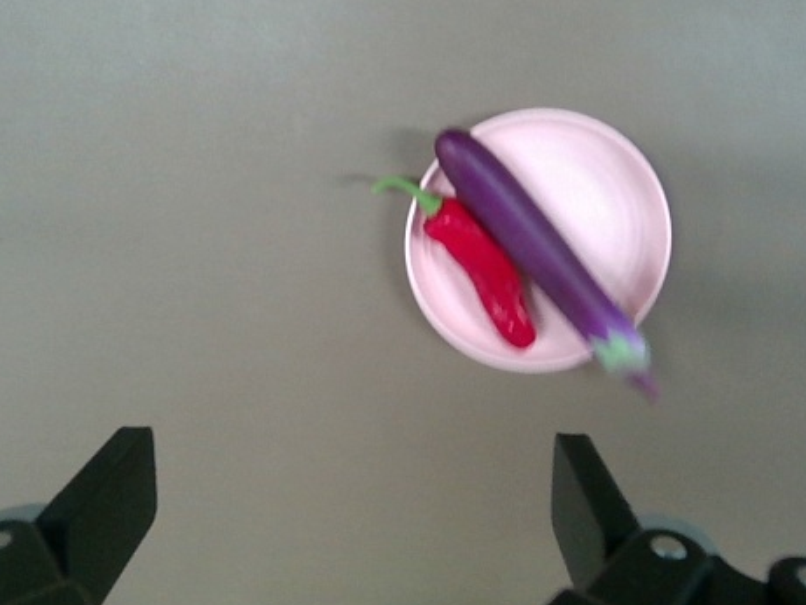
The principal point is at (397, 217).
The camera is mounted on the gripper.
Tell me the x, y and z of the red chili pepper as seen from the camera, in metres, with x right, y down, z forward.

[0.040, 0.007, 0.496]

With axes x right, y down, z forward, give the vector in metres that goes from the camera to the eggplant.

[0.063, -0.020, 0.474]

